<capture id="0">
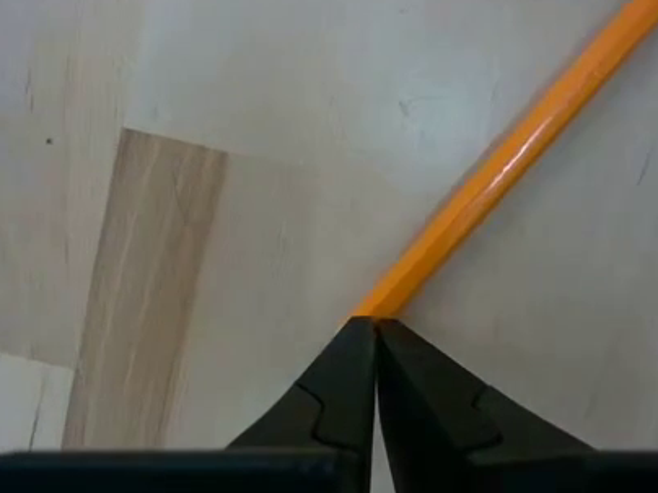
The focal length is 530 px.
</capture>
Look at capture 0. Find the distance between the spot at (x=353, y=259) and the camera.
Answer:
10.0 cm.
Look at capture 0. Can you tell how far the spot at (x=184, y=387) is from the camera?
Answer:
10.3 cm.
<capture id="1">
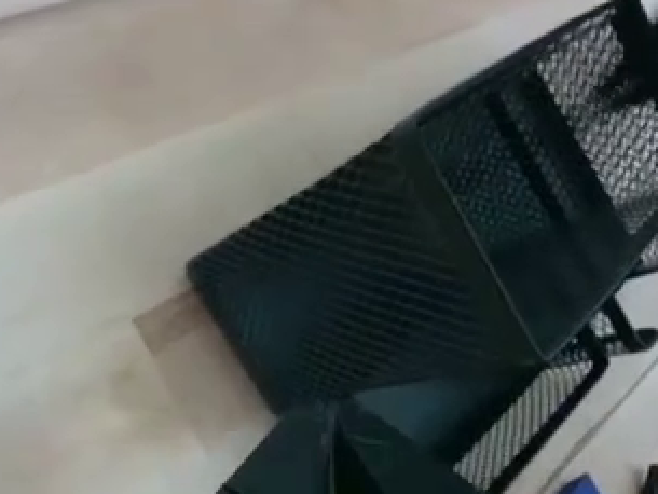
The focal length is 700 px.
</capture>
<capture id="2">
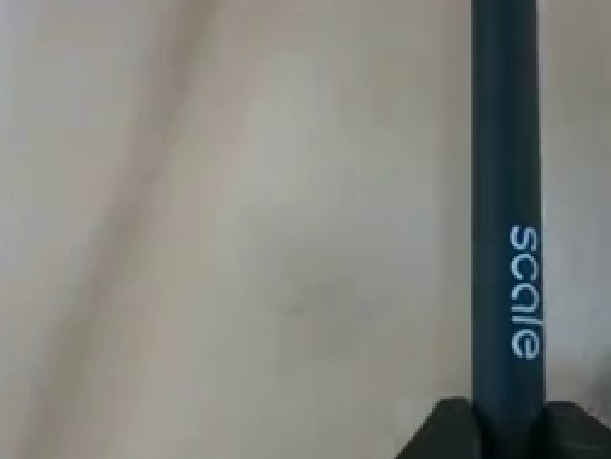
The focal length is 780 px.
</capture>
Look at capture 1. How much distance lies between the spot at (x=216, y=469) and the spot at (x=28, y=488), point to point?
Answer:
5.9 cm.
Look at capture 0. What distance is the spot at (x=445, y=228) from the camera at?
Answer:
9.7 cm.
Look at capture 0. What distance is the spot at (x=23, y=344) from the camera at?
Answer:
10.0 cm.
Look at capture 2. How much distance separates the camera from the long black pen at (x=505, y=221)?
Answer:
9.6 cm.
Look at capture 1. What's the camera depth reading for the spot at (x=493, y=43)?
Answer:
40.2 cm.
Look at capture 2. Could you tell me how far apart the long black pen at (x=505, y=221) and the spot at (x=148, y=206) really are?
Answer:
5.9 cm.
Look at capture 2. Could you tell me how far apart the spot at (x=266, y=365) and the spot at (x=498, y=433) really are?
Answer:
4.4 cm.
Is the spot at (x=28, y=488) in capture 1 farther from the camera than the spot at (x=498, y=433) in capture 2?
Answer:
Yes.
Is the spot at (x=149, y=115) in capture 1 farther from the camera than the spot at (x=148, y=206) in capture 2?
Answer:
Yes.
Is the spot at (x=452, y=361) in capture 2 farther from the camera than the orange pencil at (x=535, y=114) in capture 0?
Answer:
Yes.
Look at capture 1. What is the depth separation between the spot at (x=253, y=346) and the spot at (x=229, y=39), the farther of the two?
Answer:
6.7 cm.
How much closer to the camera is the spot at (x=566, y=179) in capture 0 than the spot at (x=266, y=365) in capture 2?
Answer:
2.5 cm.
